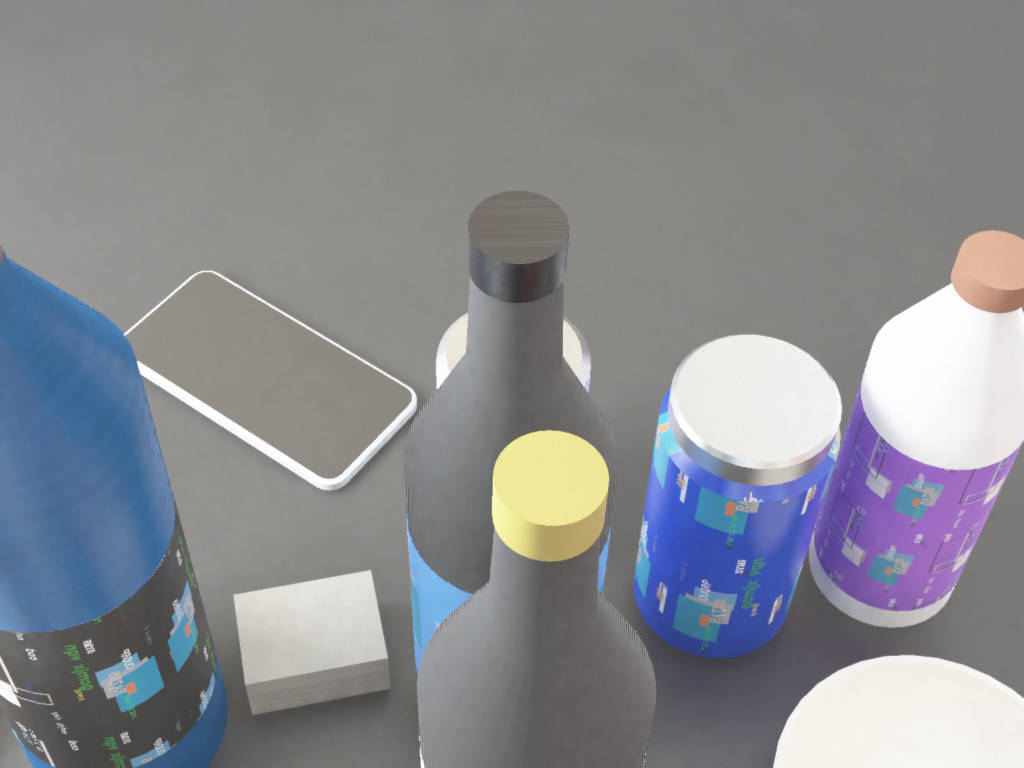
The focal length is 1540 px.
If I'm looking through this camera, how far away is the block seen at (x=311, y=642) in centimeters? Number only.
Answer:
67.4
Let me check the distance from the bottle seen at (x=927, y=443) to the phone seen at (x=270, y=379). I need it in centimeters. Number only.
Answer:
34.1
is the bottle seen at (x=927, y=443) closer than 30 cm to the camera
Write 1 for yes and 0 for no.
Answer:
0
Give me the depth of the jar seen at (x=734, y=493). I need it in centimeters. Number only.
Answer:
60.0
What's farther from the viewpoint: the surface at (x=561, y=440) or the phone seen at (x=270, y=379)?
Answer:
phone seen at (x=270, y=379)
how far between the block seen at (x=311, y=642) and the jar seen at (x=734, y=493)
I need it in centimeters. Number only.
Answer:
20.2
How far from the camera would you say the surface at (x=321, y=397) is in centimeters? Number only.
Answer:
78.4
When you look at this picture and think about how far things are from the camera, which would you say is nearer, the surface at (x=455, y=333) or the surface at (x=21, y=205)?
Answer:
surface at (x=455, y=333)
